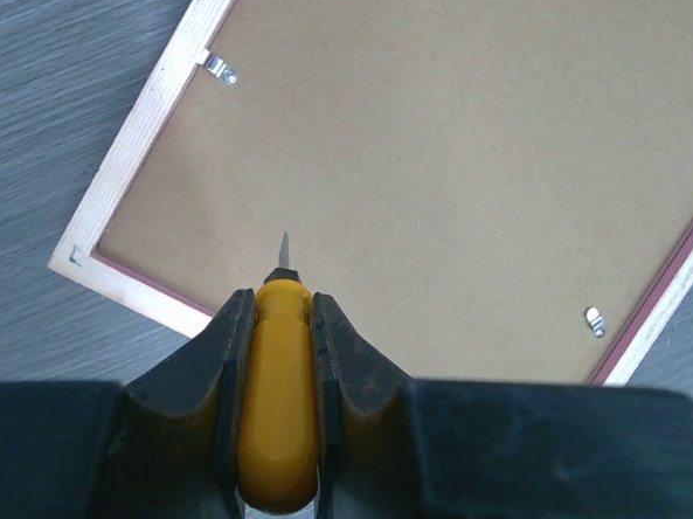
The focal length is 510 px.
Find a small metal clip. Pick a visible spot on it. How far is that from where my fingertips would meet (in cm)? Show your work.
Where the fingertips would meet: at (280, 302), depth ≈ 14.9 cm
Small metal clip: at (214, 63), depth ≈ 25.2 cm
Ahead = object depth - fingertip depth = 25.2 - 14.9 = 10.3 cm
Right of the fingertips ≈ -3.5 cm
Down from the fingertips ≈ -10.7 cm
Distance = √(ahead² + right² + down²) = √(10.3² + (-3.5)² + (-10.7)²) = 15.3 cm
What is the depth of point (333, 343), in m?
0.10
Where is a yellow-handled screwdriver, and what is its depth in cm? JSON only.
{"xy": [276, 443], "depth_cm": 8.6}
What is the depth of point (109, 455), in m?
0.04
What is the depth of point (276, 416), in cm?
9.1
